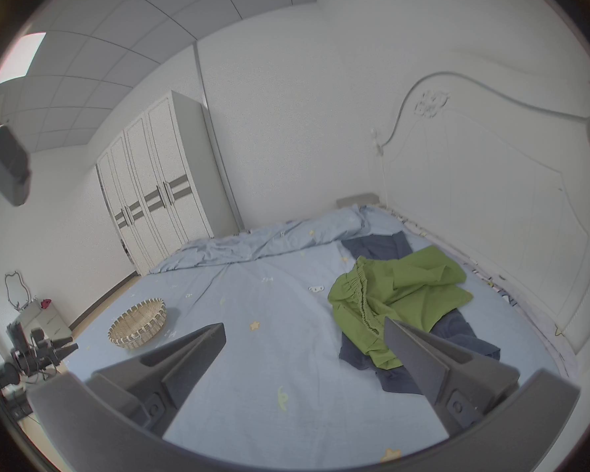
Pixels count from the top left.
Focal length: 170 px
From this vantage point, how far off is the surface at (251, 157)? Close to 175.2cm.
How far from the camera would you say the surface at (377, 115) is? About 91.9cm.
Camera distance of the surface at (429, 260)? It's 42.7cm away.
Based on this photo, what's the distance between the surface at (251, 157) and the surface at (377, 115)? I get 131.2cm.
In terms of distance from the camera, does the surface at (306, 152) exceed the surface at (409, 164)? yes
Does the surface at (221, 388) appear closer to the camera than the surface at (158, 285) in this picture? yes
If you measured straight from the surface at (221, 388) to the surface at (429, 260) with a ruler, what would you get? Roughly 64.7cm in a straight line.
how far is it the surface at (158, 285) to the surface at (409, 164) I get 159.9cm.
